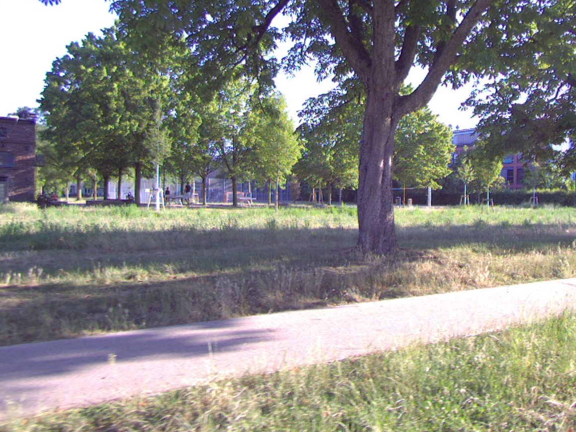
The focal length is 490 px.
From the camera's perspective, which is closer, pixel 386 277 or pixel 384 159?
pixel 386 277

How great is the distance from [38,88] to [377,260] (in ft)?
101

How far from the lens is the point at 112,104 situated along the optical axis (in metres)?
27.3

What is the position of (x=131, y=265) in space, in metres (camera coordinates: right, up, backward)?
(-2.39, -0.73, -7.63)

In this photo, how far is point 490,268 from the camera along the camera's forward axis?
335 inches

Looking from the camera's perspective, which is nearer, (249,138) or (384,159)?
(384,159)

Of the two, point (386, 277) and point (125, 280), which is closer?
point (125, 280)

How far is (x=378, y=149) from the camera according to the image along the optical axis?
9009 millimetres

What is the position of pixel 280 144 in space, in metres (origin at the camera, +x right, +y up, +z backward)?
(-0.49, 4.73, -33.27)

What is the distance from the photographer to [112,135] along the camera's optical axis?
109 ft

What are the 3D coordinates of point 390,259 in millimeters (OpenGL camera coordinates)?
(1795, -733, -8449)

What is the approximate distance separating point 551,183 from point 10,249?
7008 centimetres

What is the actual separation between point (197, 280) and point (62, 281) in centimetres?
179

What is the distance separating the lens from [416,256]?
28.2 feet

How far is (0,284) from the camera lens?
6572 millimetres

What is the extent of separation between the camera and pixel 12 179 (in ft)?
131

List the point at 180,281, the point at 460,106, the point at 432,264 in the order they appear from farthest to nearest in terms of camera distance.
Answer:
1. the point at 460,106
2. the point at 432,264
3. the point at 180,281

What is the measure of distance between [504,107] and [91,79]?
2453 centimetres

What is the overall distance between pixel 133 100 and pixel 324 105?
17.8m

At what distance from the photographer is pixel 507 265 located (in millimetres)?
8706

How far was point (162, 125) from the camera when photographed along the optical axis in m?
25.9

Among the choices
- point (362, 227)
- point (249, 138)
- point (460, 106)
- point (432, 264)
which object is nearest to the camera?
point (432, 264)

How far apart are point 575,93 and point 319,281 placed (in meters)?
11.5
